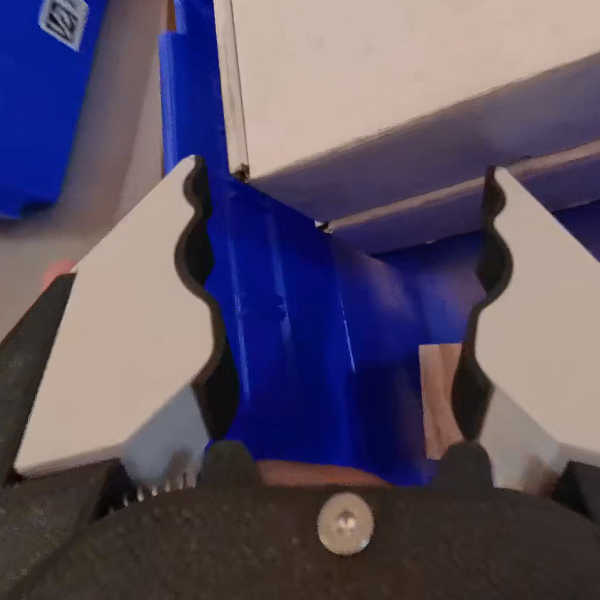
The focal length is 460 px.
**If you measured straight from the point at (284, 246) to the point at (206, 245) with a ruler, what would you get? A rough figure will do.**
That's roughly 0.09 metres.

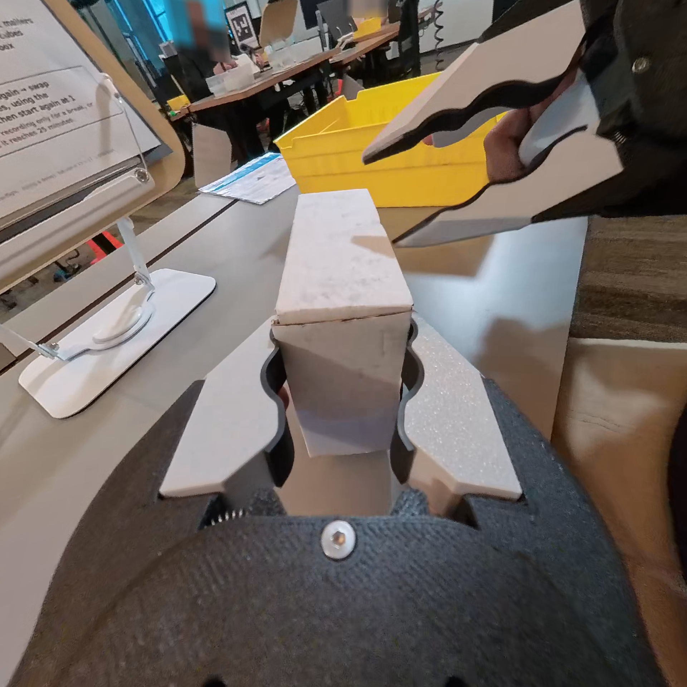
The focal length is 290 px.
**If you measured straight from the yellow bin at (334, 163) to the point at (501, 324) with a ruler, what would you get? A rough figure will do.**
That's roughly 0.31 metres.

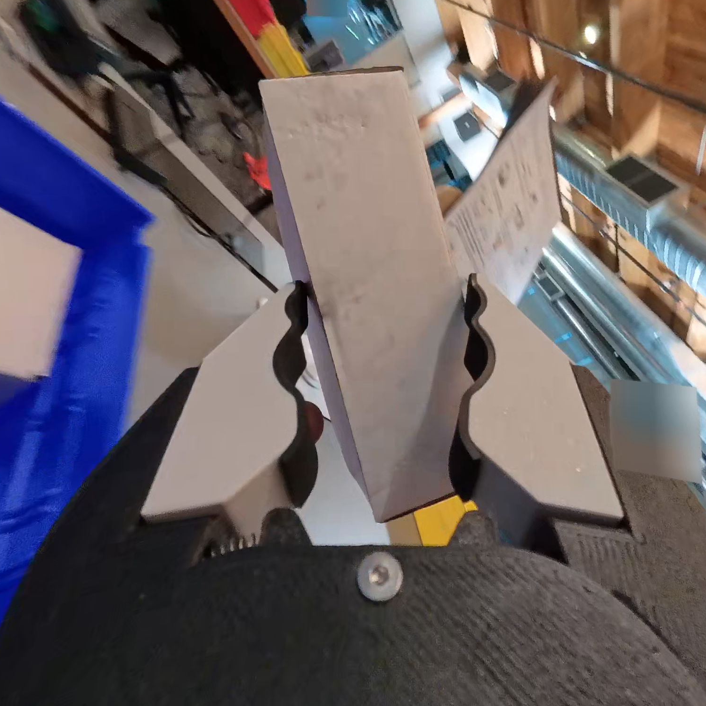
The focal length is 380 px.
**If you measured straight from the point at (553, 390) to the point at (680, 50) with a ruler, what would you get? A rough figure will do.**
That's roughly 4.36 metres.

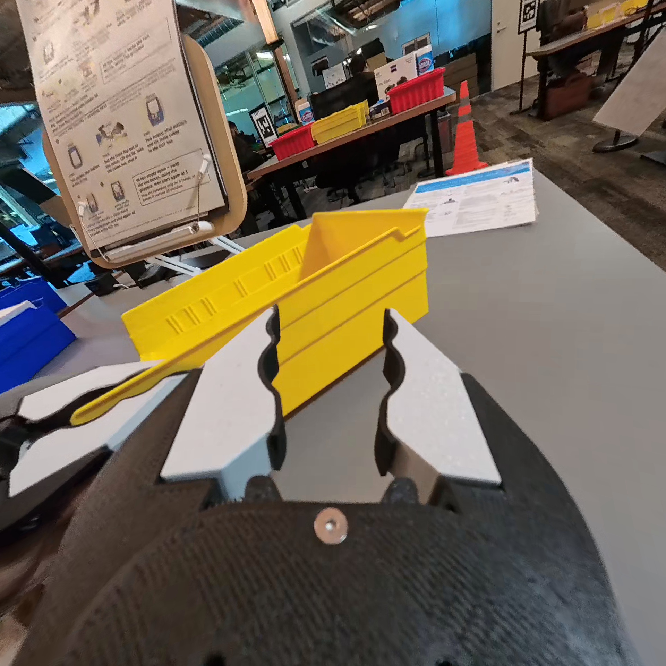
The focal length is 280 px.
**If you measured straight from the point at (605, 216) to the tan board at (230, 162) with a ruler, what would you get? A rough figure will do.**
That's roughly 2.02 metres.

